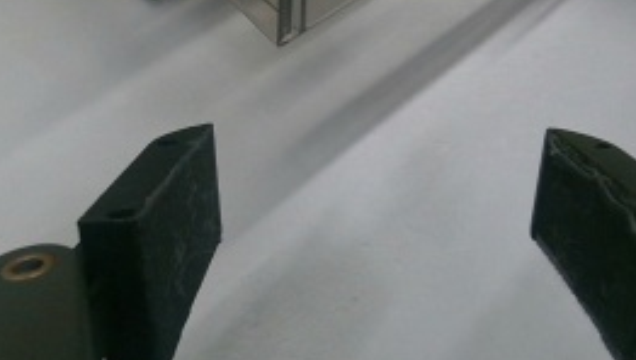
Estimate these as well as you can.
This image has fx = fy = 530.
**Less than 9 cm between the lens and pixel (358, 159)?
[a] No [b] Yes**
a

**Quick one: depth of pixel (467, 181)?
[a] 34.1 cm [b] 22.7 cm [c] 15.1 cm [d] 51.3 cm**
c

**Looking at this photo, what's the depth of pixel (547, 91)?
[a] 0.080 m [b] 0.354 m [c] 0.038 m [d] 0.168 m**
d

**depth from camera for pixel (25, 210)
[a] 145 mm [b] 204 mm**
a

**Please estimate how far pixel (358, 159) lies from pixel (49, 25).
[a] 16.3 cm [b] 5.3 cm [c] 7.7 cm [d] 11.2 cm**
d

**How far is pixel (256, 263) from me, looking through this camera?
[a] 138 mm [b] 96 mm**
a

